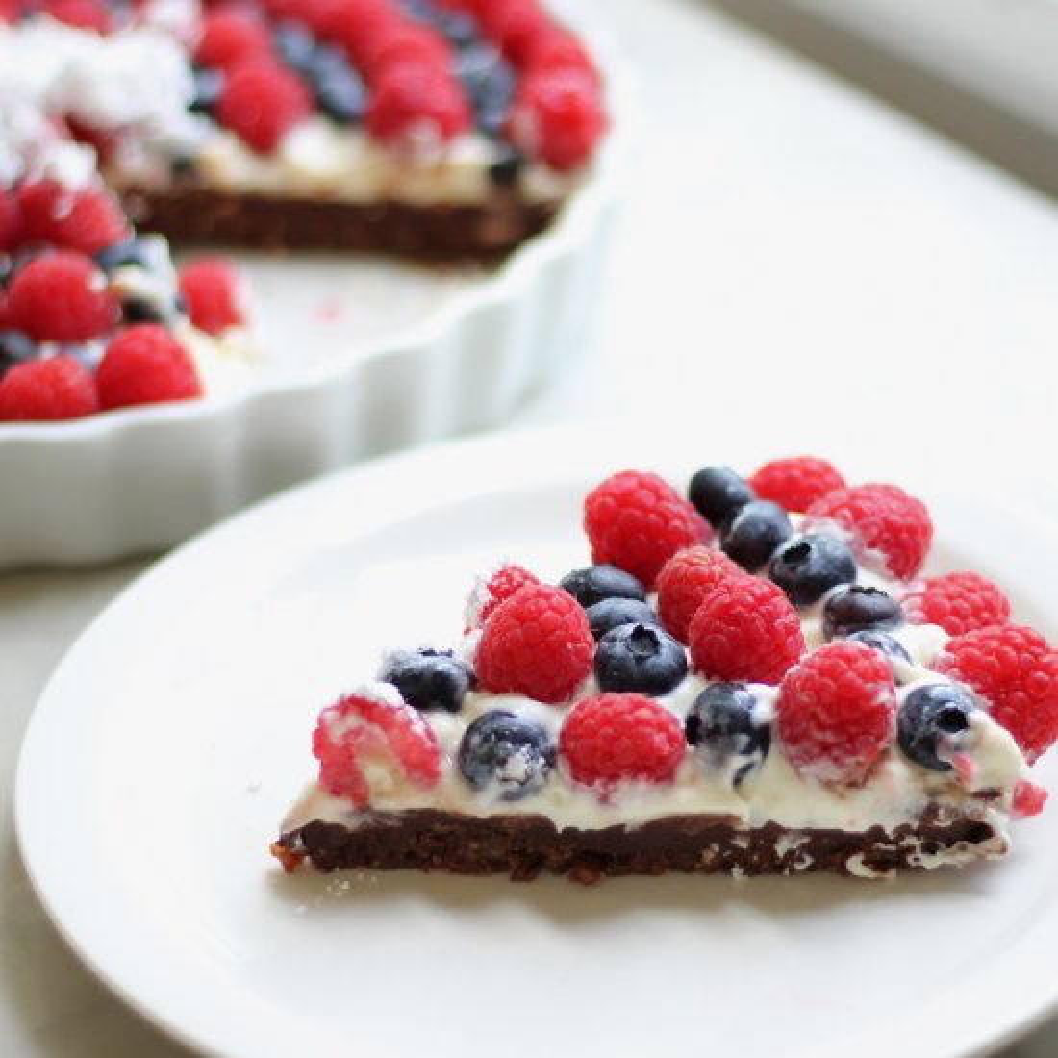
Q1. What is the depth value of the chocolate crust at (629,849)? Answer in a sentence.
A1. The chocolate crust at (629,849) is at a depth of 0.409 m.

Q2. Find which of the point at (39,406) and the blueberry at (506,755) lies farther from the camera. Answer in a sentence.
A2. Of the point at (39,406) and the blueberry at (506,755), the camera is farther from the point at (39,406).

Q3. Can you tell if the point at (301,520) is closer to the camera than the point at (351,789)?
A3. No.

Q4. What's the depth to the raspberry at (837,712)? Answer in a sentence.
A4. The camera depth at the raspberry at (837,712) is 0.394 m.

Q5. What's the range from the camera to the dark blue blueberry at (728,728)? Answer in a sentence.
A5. From the lens, the dark blue blueberry at (728,728) is about 0.399 m away.

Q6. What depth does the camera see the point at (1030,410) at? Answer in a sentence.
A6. The point at (1030,410) sits 0.539 m from the camera.

